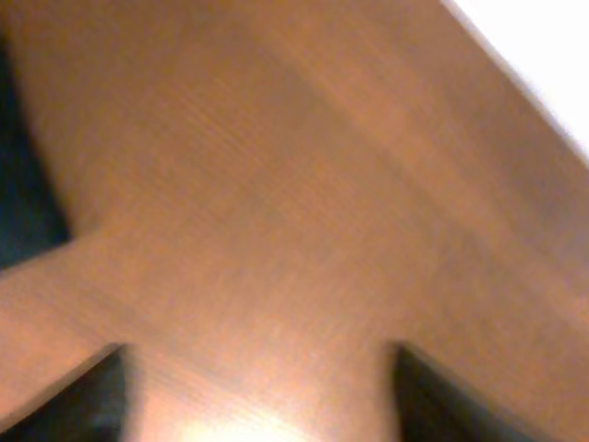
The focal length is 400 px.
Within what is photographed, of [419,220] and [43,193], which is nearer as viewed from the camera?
[43,193]

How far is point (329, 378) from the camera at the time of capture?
13.91 inches

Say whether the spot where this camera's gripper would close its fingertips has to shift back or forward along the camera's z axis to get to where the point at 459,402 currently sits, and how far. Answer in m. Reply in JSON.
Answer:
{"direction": "back", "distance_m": 0.027}

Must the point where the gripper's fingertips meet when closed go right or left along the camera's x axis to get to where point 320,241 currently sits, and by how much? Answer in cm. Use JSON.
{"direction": "right", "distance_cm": 3.0}

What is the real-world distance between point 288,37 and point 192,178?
0.14 m

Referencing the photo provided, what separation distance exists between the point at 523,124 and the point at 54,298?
1.460 ft

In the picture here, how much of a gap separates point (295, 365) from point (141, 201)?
18.6 cm

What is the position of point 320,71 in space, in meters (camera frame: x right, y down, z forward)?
(0.021, -0.122, 0.328)

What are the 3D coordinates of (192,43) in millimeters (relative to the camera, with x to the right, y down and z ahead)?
(-76, -131, 289)

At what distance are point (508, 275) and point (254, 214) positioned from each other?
0.902 ft

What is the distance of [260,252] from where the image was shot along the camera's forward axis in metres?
0.32

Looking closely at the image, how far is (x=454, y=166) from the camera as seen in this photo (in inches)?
15.10

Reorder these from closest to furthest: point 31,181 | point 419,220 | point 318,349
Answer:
point 31,181 < point 318,349 < point 419,220

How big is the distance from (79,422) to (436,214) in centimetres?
35.8

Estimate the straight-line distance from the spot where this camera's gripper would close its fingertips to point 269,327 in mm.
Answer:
241

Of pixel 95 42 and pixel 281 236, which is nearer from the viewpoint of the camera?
pixel 95 42

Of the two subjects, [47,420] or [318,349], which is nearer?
[47,420]

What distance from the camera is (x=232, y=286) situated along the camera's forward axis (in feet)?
1.03

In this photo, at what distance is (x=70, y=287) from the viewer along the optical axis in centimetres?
27.2

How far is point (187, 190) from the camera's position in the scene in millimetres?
296

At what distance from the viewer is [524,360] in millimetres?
437

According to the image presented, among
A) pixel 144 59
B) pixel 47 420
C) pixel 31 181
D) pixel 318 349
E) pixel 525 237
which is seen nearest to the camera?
pixel 47 420

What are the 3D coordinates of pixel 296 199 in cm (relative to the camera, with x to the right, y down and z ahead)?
(0.1, -1.8, 32.9)

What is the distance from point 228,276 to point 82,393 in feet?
0.80

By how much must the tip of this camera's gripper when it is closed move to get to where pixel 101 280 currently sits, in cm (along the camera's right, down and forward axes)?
(-13.2, 0.9, 18.4)

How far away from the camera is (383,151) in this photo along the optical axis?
35.5 centimetres

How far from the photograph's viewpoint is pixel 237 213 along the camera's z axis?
0.31m
